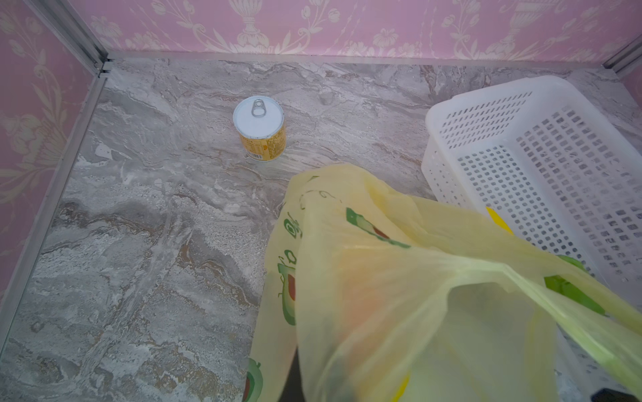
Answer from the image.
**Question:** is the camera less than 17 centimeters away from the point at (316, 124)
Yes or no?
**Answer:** no

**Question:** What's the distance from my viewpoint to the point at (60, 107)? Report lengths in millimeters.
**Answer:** ~409 millimeters

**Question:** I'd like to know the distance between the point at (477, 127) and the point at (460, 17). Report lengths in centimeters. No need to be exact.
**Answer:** ~23 centimeters

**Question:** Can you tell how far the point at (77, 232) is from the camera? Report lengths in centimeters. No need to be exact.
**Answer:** ~32 centimeters

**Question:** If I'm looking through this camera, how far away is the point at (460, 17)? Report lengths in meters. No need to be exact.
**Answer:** ~0.45 meters

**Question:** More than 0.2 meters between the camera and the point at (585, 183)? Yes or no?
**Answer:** yes

